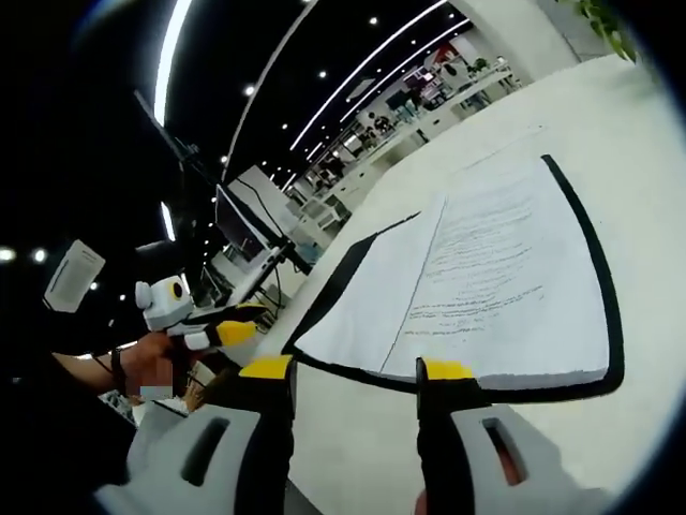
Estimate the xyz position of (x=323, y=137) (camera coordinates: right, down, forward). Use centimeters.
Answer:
(-72.2, -322.8, 518.8)

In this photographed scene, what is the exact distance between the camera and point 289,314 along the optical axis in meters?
0.550

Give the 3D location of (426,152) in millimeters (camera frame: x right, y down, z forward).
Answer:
(297, -438, 792)

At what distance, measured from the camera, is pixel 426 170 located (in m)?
0.613

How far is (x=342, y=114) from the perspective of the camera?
16.341 feet

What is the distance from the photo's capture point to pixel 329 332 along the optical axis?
327 mm

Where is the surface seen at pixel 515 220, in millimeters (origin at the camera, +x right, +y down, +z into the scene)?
(174, -45, 192)

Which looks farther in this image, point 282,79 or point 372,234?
point 282,79

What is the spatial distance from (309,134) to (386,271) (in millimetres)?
5876

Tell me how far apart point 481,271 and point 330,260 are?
1.615 ft

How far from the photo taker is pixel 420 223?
1.200 feet

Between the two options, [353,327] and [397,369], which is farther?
[353,327]

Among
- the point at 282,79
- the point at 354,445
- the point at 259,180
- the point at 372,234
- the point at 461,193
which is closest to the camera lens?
the point at 354,445

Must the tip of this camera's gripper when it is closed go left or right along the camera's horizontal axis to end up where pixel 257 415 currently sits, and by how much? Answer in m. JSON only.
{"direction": "left", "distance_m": 0.035}

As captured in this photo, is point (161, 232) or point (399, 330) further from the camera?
point (161, 232)

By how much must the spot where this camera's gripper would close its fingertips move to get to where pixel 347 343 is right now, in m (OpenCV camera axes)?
(-0.008, 0.037, 0.141)

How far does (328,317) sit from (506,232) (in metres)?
0.293

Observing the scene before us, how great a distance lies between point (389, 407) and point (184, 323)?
29.3cm

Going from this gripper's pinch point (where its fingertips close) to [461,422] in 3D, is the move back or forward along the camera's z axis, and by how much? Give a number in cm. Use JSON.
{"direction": "back", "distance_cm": 7.2}

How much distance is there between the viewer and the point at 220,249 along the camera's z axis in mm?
5281

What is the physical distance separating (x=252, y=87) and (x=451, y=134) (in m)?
2.930

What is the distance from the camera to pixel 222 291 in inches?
52.13

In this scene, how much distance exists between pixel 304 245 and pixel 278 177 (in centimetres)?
229.8

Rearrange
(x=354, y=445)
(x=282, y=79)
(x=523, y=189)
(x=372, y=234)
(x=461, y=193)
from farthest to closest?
(x=282, y=79)
(x=372, y=234)
(x=461, y=193)
(x=523, y=189)
(x=354, y=445)

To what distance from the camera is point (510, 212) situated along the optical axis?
204mm

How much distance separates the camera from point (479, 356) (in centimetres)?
13.0

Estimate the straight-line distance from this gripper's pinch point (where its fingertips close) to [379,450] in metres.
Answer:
0.088
